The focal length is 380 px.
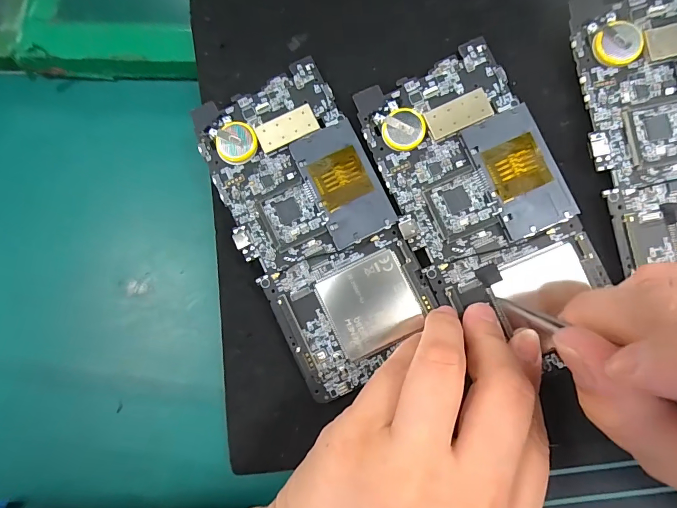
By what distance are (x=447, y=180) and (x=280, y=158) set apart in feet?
0.269

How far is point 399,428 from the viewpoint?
0.123 m

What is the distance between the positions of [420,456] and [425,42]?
0.603 feet

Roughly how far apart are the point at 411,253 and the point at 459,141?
58mm

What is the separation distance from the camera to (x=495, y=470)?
0.380ft

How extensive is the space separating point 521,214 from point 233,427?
16.7 centimetres

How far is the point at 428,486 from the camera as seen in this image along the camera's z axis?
0.112 m

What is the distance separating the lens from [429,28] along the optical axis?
19.1 cm

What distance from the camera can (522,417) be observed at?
126mm

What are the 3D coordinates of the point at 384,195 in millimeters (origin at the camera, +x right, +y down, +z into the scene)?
(22, -28, 185)

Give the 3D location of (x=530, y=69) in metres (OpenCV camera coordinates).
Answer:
(0.095, -0.091, 0.189)

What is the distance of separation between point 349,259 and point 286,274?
0.031 metres

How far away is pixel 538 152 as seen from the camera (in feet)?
0.574

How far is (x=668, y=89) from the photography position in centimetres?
17.3

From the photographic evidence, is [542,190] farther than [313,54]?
No

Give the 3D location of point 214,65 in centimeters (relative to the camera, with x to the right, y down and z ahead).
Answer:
(-6.5, -9.9, 20.2)

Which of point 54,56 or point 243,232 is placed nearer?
point 243,232

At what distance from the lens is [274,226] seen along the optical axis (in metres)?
0.186

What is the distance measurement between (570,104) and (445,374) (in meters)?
0.145

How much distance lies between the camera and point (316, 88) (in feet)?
0.632

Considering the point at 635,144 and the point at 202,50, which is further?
the point at 202,50
